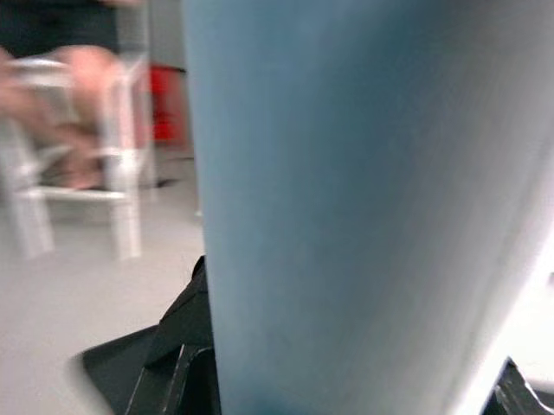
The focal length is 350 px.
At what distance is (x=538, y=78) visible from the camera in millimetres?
48

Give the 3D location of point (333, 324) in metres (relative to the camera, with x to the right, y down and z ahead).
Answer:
(0.009, 0.019, 0.057)

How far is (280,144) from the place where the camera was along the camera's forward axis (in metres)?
0.050

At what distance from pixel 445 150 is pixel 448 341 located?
0.034 metres

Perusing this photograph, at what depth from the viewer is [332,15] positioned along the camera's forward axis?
4.4cm

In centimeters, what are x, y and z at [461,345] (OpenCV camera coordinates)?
(3.2, 2.4, 6.1)

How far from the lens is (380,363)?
6.0 centimetres

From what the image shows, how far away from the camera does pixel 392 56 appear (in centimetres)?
4.6

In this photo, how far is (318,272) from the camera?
2.15 inches

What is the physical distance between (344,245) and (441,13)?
3.3 cm

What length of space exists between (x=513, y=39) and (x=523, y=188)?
0.021 metres

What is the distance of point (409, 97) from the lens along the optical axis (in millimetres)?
47

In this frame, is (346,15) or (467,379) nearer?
(346,15)

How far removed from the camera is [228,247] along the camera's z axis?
60 millimetres

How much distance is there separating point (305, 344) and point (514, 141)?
0.045 m
